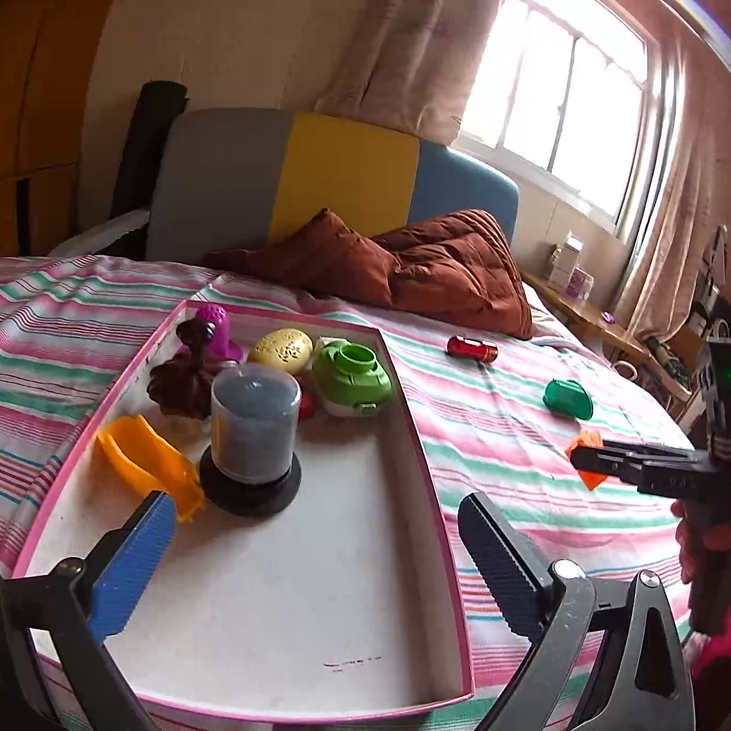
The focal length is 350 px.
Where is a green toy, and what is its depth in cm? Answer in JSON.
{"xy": [352, 382], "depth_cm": 23.1}
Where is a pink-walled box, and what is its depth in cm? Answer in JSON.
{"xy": [324, 610], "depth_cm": 13.7}
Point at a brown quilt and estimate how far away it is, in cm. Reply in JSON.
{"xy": [449, 267], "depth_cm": 46.7}
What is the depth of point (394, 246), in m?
0.643
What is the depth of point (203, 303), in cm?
29.9
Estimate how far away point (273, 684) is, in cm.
10.4
